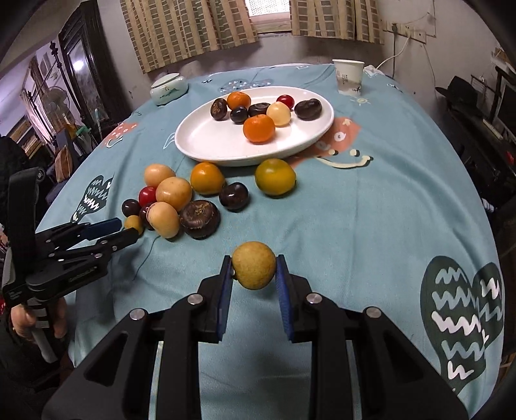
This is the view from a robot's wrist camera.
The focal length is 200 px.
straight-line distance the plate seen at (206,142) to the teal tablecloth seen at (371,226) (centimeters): 27
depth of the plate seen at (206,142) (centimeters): 30
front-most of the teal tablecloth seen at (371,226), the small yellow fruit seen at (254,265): small yellow fruit
